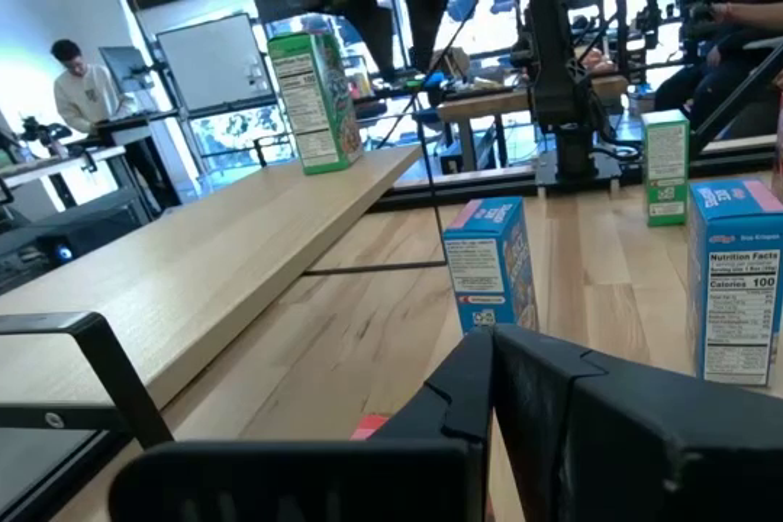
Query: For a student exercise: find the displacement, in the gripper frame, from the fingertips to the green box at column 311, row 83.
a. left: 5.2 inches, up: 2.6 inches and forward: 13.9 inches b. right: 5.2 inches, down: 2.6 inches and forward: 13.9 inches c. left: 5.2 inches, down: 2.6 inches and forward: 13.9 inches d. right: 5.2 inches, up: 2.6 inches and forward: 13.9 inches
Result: a.
